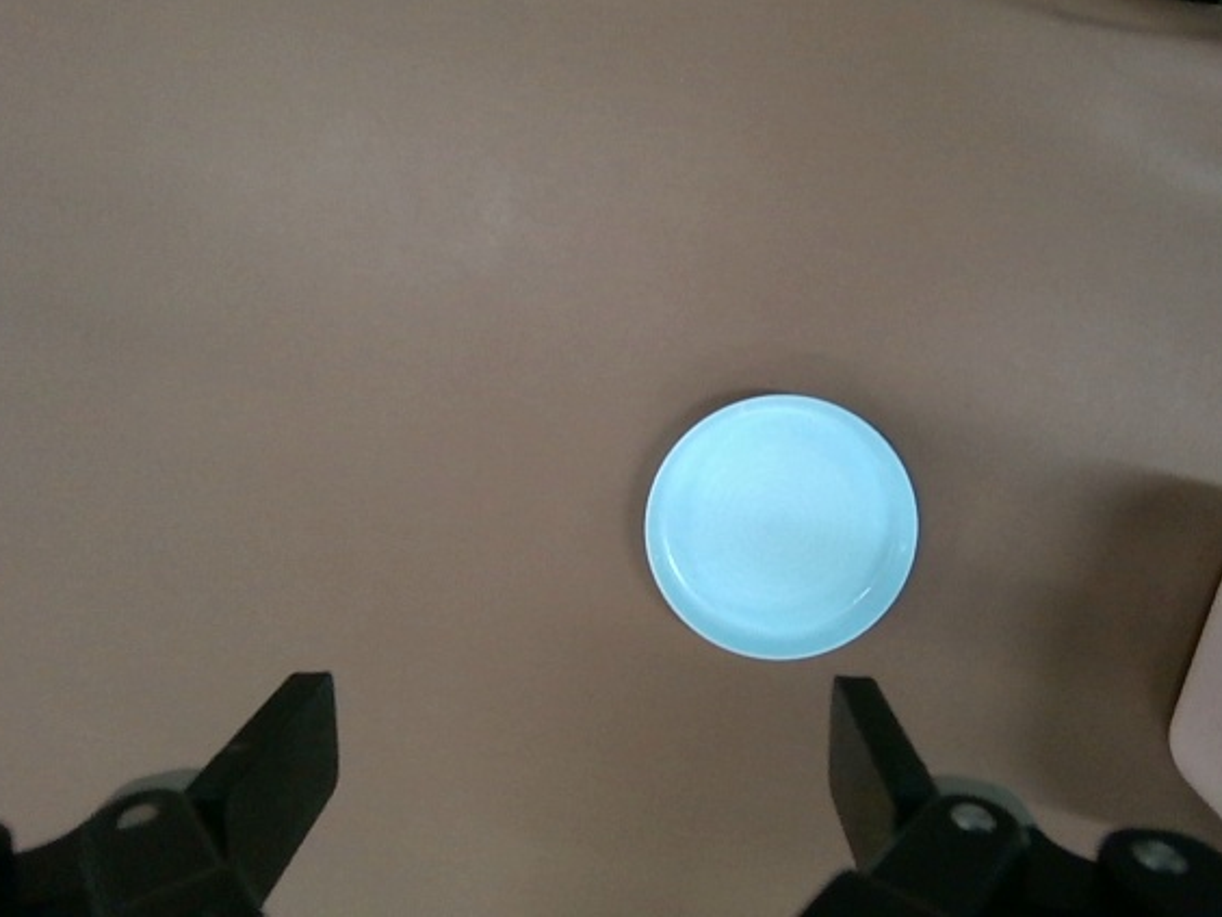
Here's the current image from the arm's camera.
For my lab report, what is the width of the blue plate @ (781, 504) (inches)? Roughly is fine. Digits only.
7

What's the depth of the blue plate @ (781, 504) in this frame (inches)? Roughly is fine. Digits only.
23

